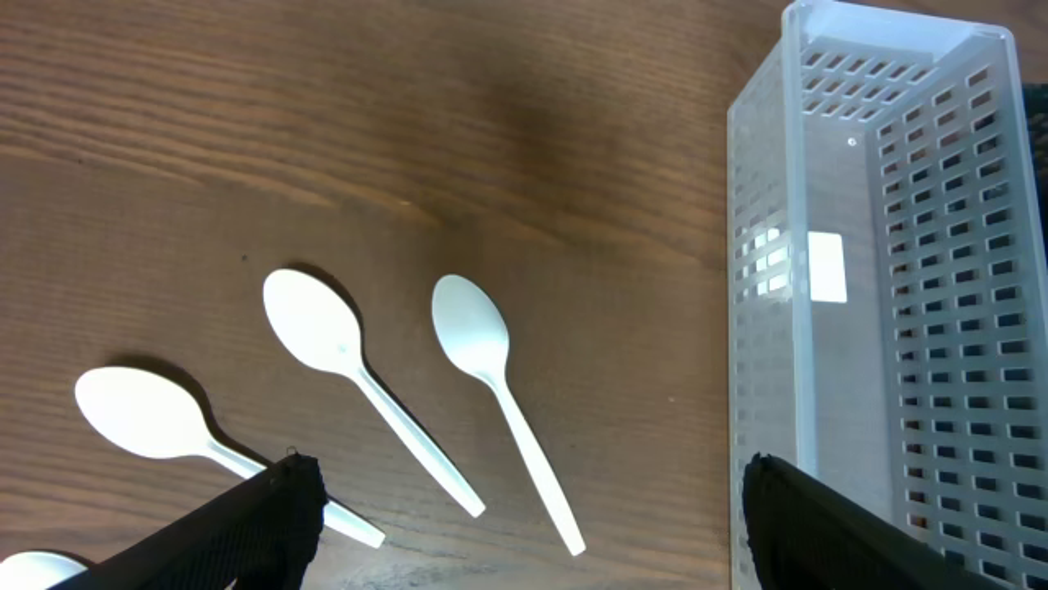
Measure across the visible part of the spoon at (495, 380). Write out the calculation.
Real size ≈ 17.1 cm
Endpoints: (444, 277), (581, 551)
Size in pixels = sqrt((581 - 444)^2 + (551 - 277)^2) = 306 px
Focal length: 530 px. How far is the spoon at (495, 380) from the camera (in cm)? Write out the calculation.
Depth = focal length * real size / size in pixels = 530 * 17.1 / 306 = 29.6 cm
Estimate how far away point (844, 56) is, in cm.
30.1
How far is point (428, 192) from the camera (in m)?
0.318
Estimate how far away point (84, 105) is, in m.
0.302
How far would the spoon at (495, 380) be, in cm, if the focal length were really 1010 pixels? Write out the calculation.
Depth = focal length * real size / size in pixels = 1010 * 17.1 / 306 = 56.4 cm
